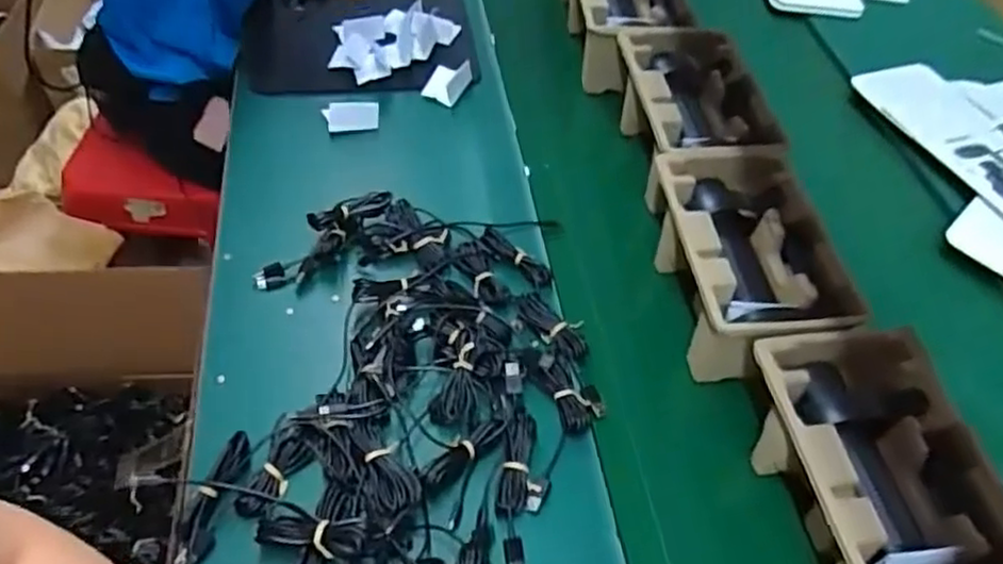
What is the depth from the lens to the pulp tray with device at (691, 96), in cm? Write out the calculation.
Edge pixels: (620, 129), (782, 130)
Real span across the view ≈ 19.4 cm
Span in pixels = √((782 - 620)² + (130 - 129)²) = 162 px
Focal length ≈ 730 px
Distance = focal length · real span / span in pixels = 730 · 19.4 / 162 = 87.4 cm
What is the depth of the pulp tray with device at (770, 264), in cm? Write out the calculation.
Edge pixels: (654, 156), (754, 370)
Real span across the view ≈ 23.6 cm
Span in pixels = √((754 - 654)² + (370 - 156)²) = 236 px
Distance = focal length · real span / span in pixels = 730 · 23.6 / 236 = 73.0 cm
